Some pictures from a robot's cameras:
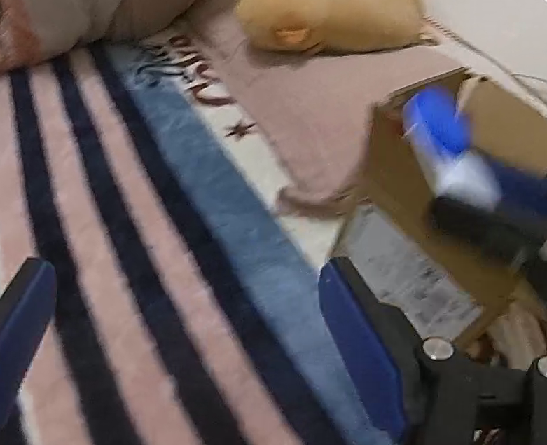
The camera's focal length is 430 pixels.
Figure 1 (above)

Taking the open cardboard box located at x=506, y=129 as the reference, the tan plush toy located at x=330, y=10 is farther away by 14 cm.
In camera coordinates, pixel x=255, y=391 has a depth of 31 cm.
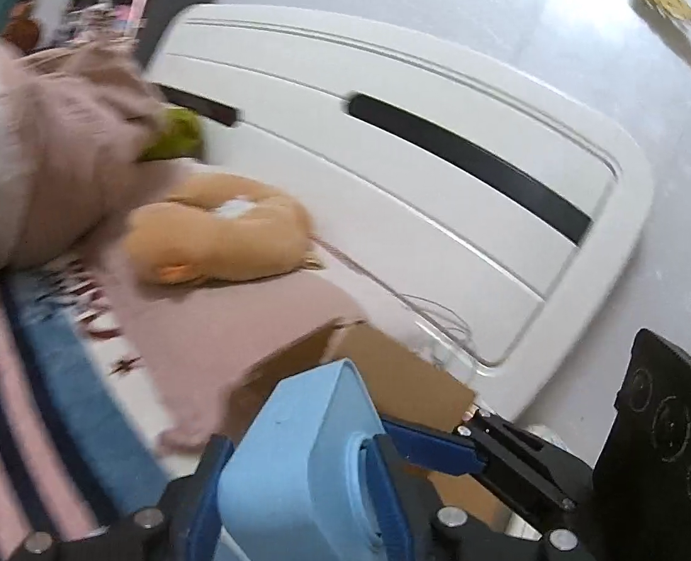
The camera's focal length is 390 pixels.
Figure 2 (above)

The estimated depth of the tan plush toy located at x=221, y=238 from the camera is 51 cm.
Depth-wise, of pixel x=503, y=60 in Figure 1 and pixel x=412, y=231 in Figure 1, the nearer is pixel x=412, y=231 in Figure 1.
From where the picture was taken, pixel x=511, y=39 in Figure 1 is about 61 cm away.
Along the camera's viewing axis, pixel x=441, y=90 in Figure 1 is 33 cm out.
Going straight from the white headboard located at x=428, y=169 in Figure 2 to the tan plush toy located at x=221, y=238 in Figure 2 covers 40 cm.
